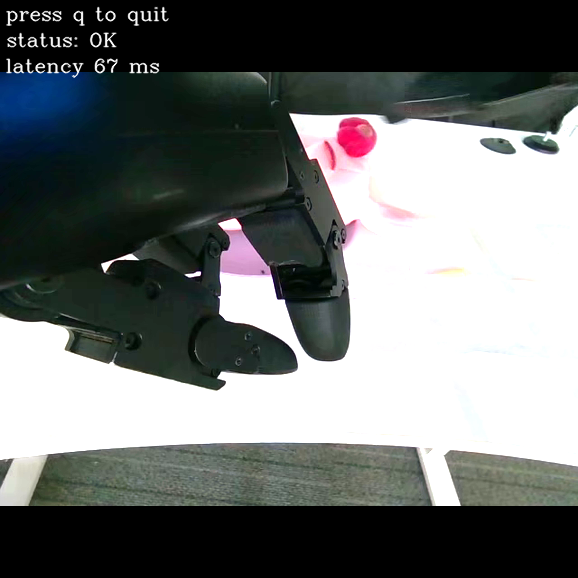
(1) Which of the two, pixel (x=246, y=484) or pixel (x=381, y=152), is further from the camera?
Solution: pixel (x=246, y=484)
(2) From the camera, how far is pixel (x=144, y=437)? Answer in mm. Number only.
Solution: 205
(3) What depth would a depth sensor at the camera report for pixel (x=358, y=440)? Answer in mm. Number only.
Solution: 222
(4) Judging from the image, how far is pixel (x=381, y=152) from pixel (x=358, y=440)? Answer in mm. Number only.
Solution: 412
